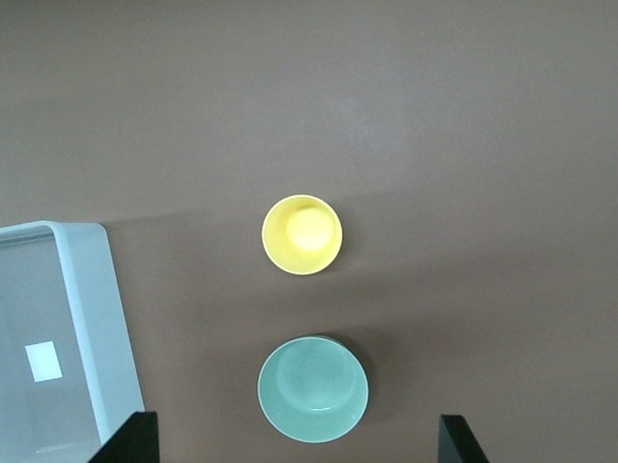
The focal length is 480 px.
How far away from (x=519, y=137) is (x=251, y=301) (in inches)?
13.75

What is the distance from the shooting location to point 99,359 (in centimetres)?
48.8

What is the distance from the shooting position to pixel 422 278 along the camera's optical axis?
20.87 inches

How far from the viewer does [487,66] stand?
503mm

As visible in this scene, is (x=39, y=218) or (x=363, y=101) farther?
(x=39, y=218)

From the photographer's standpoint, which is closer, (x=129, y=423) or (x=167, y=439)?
(x=129, y=423)

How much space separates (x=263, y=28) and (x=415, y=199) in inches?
9.81

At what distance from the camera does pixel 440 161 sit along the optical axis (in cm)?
51.7

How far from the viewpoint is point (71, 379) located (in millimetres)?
578

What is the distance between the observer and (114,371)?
51.8 centimetres

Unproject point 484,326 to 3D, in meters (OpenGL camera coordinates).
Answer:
(0.200, -0.108, -0.527)

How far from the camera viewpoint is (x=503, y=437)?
0.54 m

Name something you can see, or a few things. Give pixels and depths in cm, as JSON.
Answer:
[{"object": "small white label", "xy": [43, 361], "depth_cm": 58.0}]

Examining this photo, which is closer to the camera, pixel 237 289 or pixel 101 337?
pixel 101 337

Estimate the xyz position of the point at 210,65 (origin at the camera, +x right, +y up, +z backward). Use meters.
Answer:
(-0.108, 0.183, -0.532)

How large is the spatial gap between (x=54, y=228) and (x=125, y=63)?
207 millimetres

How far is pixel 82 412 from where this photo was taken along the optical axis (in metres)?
0.58

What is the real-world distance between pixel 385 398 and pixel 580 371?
225 millimetres
